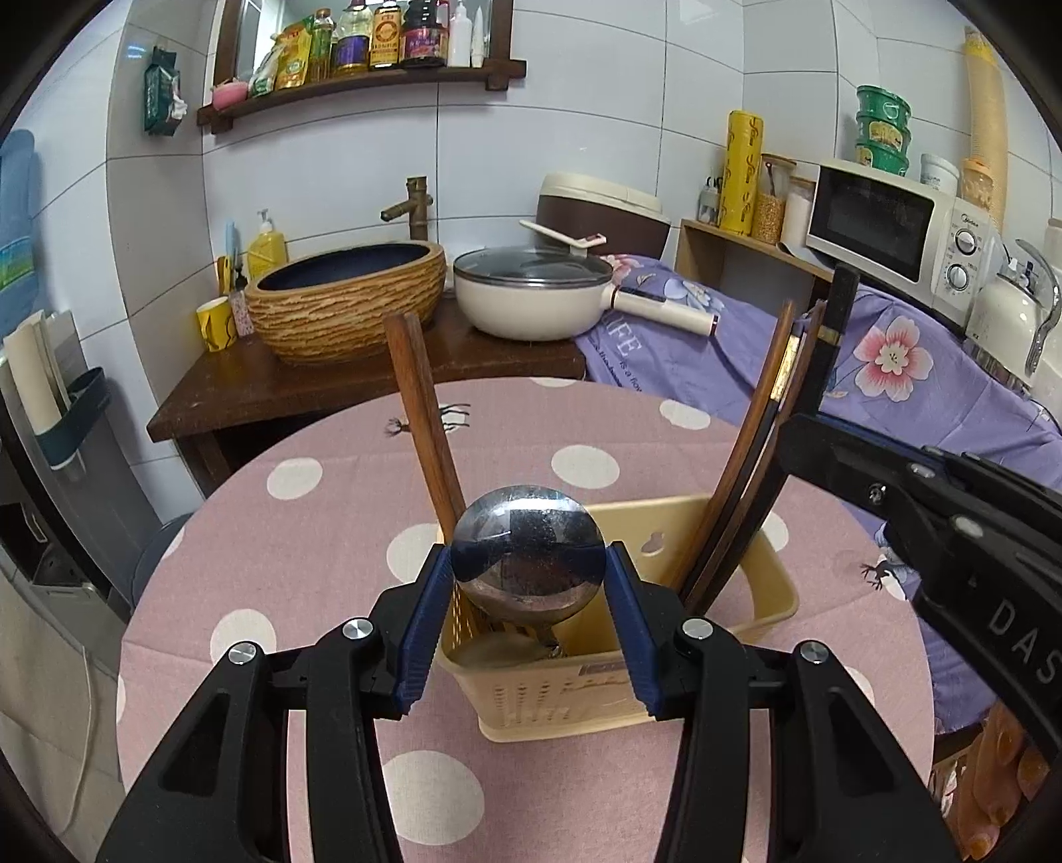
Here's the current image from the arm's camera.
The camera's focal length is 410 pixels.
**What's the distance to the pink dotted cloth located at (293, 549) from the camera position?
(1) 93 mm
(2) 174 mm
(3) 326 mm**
(3)

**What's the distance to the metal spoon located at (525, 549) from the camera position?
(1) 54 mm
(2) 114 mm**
(2)

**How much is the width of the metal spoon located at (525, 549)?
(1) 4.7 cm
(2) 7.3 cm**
(1)

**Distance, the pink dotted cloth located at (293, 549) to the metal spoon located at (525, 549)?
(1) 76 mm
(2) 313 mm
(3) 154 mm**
(2)

